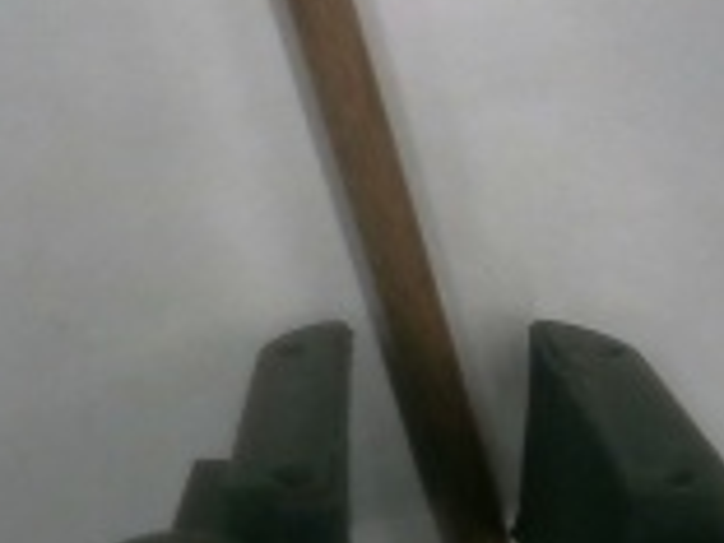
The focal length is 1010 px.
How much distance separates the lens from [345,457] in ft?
0.246

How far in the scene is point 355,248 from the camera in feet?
0.351

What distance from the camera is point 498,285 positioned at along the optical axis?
10.9 centimetres

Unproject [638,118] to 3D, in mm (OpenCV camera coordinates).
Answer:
(29, -16, 109)

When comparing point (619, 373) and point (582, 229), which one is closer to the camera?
point (619, 373)

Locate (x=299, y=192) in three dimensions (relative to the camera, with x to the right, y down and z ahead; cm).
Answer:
(-0.7, -0.8, 10.6)

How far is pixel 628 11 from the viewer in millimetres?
108

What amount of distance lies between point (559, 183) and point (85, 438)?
5.7 centimetres

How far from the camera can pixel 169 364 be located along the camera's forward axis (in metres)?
0.106

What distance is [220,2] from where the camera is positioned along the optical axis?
0.104 m

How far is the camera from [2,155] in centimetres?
10.3

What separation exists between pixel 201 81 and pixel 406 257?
0.091 ft

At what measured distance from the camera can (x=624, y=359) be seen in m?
0.085

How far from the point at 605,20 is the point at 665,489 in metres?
0.057

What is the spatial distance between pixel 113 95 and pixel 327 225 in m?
0.025

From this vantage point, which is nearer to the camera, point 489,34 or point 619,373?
point 619,373

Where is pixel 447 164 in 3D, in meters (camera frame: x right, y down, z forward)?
(0.009, -0.011, 0.107)

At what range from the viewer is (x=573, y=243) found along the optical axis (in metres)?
0.110

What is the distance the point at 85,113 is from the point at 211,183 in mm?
14

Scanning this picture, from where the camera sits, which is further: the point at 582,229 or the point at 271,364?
the point at 582,229
